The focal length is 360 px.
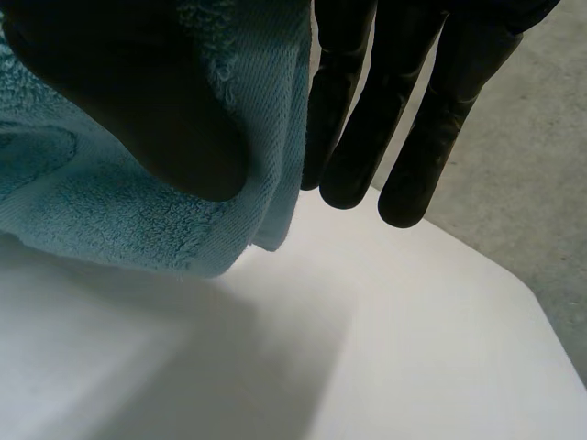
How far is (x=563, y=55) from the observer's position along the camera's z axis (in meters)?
0.527

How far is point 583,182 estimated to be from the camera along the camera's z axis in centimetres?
56.5

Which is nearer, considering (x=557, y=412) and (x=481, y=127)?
(x=557, y=412)

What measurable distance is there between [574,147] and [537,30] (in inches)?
7.31

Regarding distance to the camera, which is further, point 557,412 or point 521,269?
point 521,269

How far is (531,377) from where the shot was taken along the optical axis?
355mm

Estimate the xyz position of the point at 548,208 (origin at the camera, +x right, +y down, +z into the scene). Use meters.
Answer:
(0.428, -0.014, 0.592)

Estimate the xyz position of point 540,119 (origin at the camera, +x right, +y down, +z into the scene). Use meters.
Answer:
(0.392, -0.153, 0.560)

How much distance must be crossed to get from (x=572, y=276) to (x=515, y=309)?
21.4cm

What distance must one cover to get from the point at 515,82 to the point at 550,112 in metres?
0.070

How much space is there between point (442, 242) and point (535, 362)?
0.250m

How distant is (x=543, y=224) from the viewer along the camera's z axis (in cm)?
60.1

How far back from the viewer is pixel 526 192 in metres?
0.597

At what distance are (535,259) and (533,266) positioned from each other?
12 millimetres

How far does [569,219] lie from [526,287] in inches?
5.16

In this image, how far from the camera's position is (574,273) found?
1.993ft

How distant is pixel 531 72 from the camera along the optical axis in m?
0.547

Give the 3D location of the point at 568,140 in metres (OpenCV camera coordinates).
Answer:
(0.432, -0.119, 0.556)

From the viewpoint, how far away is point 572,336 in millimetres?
638

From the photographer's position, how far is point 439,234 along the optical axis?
63.1cm
